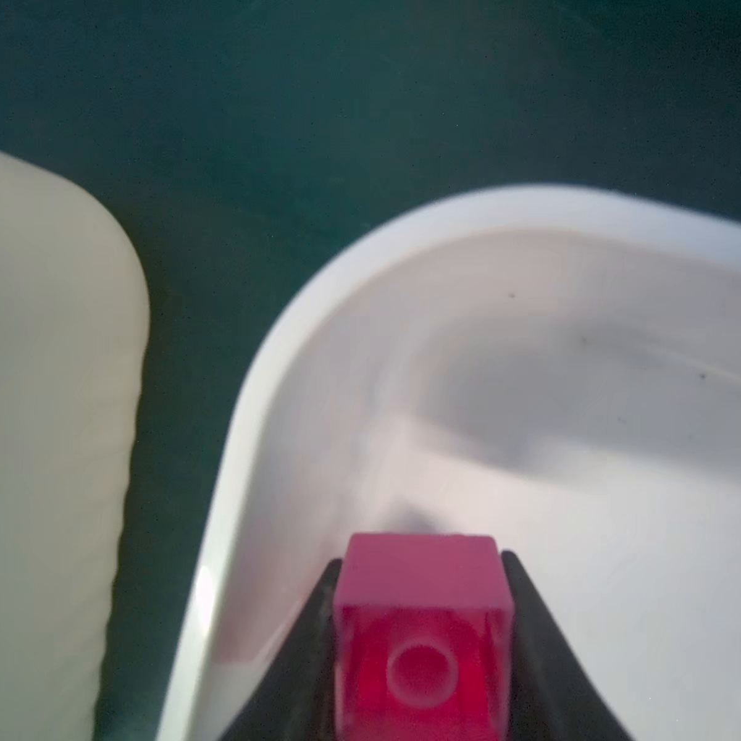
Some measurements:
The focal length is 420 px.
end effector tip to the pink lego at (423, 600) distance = 2.5 cm
